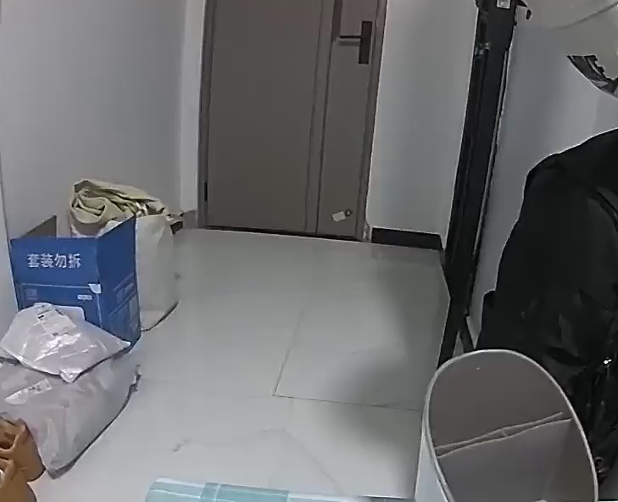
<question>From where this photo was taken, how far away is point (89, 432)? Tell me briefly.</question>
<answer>Somewhere near 1.02 meters.</answer>
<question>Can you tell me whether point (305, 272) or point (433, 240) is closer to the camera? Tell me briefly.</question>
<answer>Looks like point (305, 272).</answer>
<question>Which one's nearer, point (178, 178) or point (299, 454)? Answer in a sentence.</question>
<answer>The closer one is point (299, 454).</answer>
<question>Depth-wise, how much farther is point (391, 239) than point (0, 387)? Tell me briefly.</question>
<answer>Around 1.54 meters, I think.</answer>
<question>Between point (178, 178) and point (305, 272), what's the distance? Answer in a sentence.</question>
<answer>It's about 0.88 meters.</answer>
